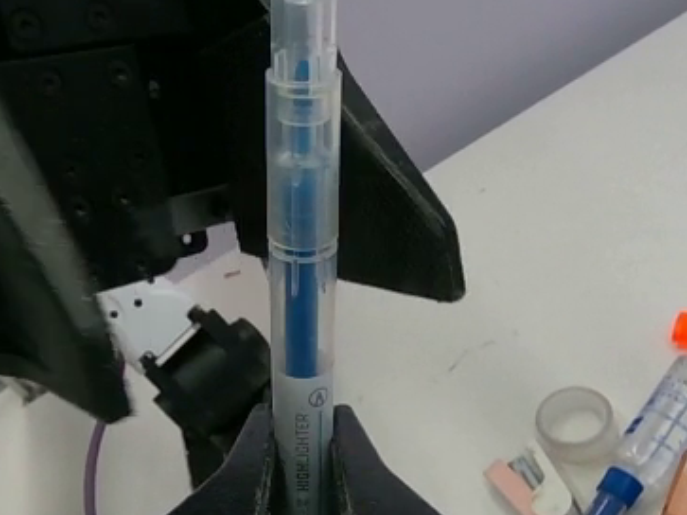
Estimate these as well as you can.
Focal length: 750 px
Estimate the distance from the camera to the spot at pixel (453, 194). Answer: 75.3 cm
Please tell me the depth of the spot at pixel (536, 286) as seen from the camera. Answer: 61.5 cm
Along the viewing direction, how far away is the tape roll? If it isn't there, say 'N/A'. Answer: 51.1 cm
